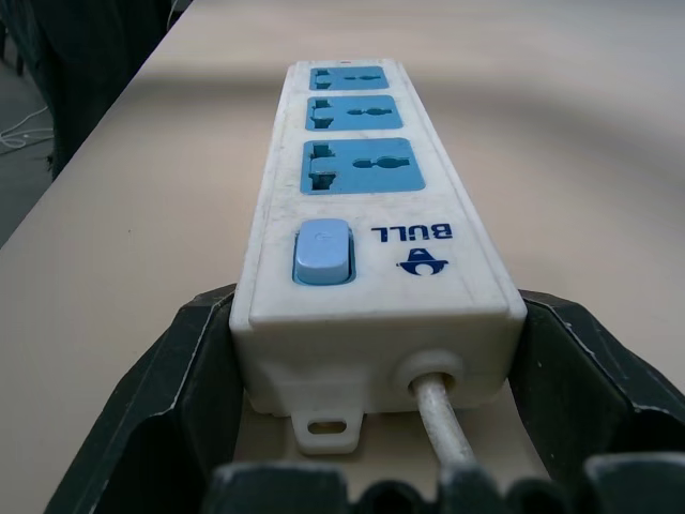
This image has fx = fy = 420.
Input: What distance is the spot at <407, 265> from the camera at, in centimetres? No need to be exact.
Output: 9 centimetres
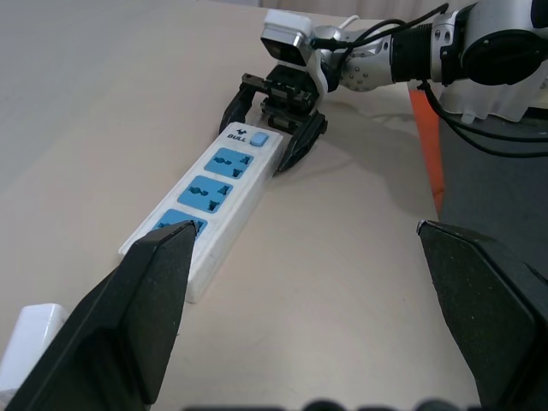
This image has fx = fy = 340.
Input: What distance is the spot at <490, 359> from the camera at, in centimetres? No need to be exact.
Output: 7 centimetres
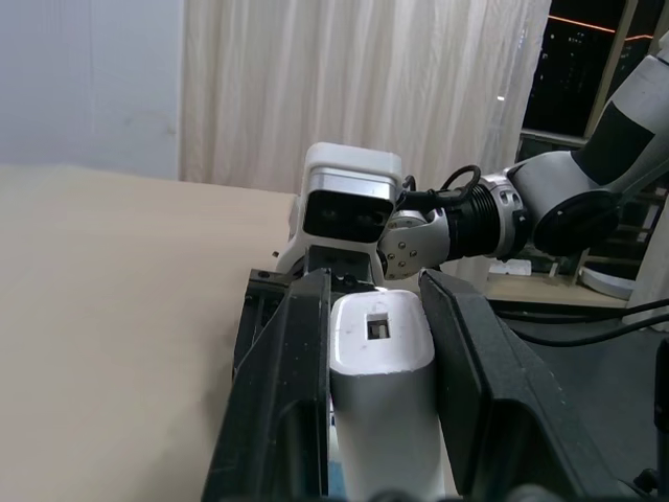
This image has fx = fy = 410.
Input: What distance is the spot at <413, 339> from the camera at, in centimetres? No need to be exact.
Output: 8 centimetres
